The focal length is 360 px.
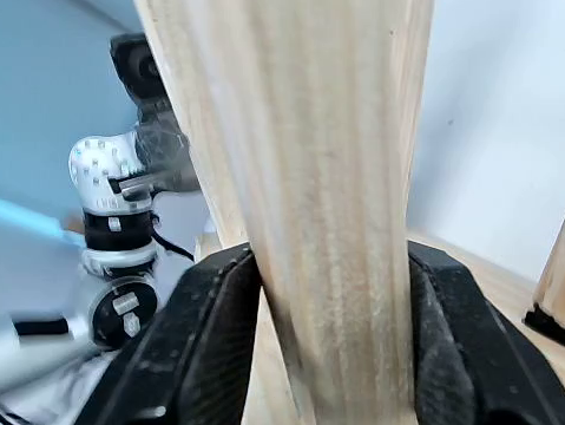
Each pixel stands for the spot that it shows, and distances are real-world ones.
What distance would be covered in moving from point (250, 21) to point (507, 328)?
0.066m

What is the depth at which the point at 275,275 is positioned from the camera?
0.073m

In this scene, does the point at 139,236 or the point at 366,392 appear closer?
the point at 366,392

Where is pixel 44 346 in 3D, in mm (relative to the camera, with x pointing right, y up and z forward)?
(-210, -120, 334)

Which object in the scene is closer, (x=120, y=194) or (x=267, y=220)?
(x=267, y=220)

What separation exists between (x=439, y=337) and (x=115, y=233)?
34.0 centimetres

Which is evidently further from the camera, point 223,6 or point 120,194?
point 120,194

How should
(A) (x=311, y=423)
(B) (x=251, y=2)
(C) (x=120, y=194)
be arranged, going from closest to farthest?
(B) (x=251, y=2)
(A) (x=311, y=423)
(C) (x=120, y=194)

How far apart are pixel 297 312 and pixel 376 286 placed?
0.017m

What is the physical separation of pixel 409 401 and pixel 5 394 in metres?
0.379

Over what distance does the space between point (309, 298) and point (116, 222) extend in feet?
1.034

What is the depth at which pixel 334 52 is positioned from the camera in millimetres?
60

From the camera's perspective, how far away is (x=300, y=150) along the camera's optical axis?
62 mm

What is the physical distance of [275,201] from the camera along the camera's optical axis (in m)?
0.066

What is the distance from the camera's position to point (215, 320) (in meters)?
0.063

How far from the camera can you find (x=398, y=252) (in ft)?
0.226

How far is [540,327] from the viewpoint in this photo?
169 mm

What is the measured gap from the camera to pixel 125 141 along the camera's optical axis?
325mm

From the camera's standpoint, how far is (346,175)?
0.063 metres

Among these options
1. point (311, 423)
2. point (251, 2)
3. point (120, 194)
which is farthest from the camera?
point (120, 194)

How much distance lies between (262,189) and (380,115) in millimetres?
25

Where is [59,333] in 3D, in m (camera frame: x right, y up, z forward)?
(-0.202, -0.111, 0.343)

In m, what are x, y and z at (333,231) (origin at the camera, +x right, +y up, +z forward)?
(0.009, -0.004, 0.066)
